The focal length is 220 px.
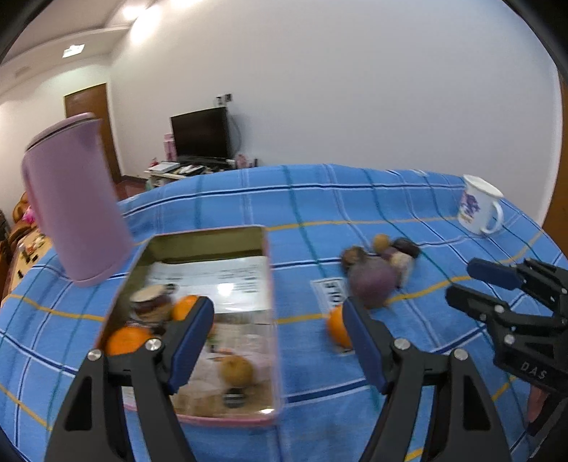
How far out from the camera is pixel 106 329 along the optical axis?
0.416ft

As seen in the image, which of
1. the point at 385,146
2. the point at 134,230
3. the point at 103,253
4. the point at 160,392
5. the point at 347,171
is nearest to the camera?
the point at 160,392

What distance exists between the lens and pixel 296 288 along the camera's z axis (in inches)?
9.06

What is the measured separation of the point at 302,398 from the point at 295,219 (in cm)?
25.2

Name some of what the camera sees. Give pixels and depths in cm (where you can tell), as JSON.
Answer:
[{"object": "brown round fruit", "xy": [236, 369], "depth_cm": 13.2}, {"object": "pink tin tray", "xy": [274, 313]}, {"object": "short cut brown chunk", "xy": [151, 303], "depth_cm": 15.8}]

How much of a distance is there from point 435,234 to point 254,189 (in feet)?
1.048

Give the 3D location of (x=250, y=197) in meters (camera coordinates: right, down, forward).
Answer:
(-0.053, -0.055, 0.353)

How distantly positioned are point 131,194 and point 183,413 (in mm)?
3399

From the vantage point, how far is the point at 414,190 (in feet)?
1.257

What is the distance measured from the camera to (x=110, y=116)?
2.658 metres

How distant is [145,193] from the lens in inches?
13.98

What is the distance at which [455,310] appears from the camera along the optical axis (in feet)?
0.587

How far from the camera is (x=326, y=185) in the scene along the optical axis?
375mm

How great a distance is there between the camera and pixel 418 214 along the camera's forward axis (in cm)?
37.2

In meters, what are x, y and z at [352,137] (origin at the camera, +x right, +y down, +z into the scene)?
(0.423, -0.581, 1.239)

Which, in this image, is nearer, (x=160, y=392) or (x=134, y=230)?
(x=160, y=392)

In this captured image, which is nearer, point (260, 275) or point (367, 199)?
point (260, 275)

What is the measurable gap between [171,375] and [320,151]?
1.485 metres
